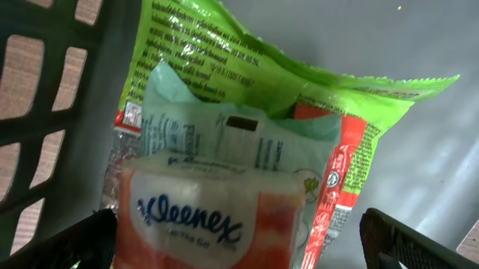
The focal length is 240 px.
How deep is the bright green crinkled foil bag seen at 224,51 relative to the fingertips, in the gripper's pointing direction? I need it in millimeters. roughly 30 mm
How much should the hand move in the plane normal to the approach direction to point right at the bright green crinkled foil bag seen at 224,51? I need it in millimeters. 6 mm to the left, 59 mm up
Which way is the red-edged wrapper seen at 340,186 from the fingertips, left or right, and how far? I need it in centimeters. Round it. 5 cm to the right
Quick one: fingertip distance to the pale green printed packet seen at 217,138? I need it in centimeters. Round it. roughly 4 cm
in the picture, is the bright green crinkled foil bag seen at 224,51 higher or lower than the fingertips higher
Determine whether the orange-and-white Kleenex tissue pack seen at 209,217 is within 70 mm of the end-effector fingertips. yes
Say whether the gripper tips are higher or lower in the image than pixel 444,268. higher
